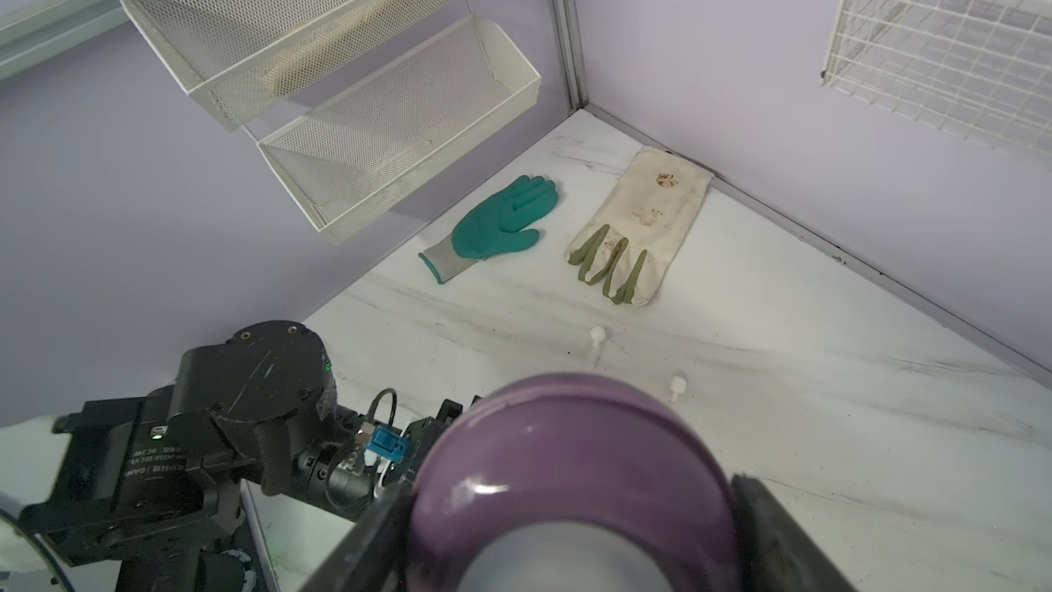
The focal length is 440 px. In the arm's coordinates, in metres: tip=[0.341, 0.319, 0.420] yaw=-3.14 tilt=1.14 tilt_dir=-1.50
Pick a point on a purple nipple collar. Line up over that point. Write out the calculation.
Purple nipple collar: at (572, 484)
Where the gripper would land: (571, 507)
Error right in the image ≈ 0.005 m
Error up in the image ≈ -0.002 m
Image right, in the arm's axes = (cos(yaw), sin(yaw)) = (cos(-3.14), sin(-3.14)) = (-1.000, -0.002)
Image up, in the arm's axes = (-sin(yaw), cos(yaw)) = (0.002, -1.000)
Move = error right · image right + error up · image up = 0.005 · (-1.000, -0.002) + (-0.002) · (0.002, -1.000) = (-0.005, 0.002) m
New position = tip + move = (0.341, 0.319) + (-0.005, 0.002) = (0.336, 0.321) m
Length of the move = √((-0.005)² + 0.002²) = 0.005 m
Lined up before moving (within 0.02 m)? 0.005 < 0.02, so yes
